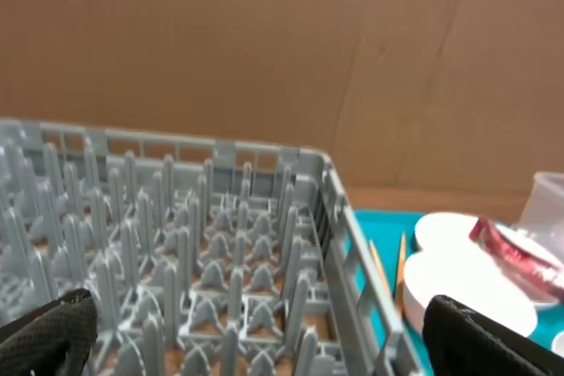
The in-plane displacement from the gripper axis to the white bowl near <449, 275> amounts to 20.6cm to the right and 18.0cm down.
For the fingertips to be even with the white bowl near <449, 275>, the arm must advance 22.3cm.
